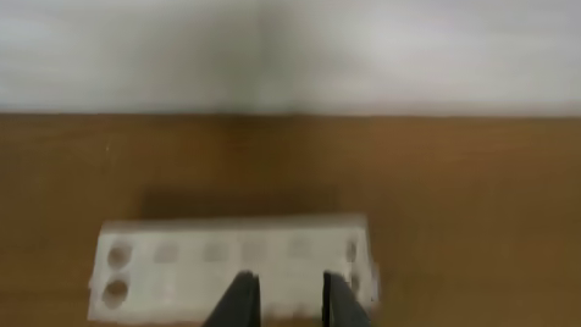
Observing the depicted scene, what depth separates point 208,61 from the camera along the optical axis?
0.343 m

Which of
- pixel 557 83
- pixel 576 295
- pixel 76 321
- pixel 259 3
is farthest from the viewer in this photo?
pixel 557 83

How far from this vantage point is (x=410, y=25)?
12.38 inches

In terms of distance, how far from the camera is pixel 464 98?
15.84 inches

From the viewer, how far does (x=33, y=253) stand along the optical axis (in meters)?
0.337

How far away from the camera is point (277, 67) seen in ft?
1.159

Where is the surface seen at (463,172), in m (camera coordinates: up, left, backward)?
(-0.009, -0.169, -0.390)

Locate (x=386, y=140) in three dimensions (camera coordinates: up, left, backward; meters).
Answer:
(0.022, -0.095, -0.399)

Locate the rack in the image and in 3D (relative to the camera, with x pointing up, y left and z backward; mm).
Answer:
[183,270], at (-70, 70, -259)

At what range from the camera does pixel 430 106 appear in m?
0.412

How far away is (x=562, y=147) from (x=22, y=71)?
1.701ft

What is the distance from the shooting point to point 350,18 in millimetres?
306

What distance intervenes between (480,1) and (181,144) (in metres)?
0.279

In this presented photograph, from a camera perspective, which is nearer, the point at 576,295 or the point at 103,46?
the point at 103,46

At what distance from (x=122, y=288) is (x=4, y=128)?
201 millimetres

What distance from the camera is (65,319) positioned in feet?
1.040

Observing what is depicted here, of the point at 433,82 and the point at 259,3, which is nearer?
the point at 259,3

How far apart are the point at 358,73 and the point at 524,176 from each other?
0.196 m
